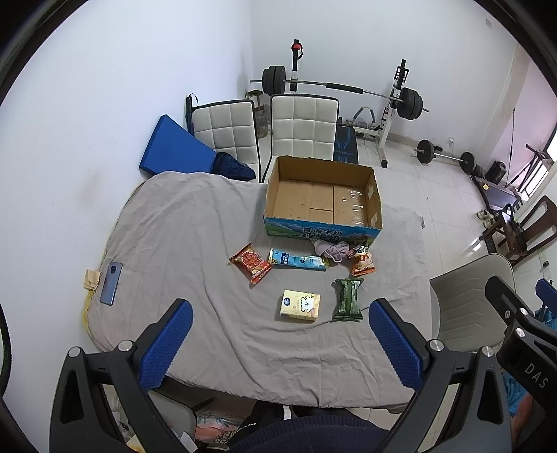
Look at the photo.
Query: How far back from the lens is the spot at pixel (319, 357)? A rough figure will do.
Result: 41 cm
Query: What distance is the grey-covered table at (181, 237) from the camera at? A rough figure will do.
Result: 56 cm
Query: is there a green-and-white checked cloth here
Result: no
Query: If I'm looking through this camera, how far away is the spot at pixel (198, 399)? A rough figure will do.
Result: 82 cm
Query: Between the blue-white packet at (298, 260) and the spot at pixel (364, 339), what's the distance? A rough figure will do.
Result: 25 cm
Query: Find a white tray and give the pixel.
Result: not found
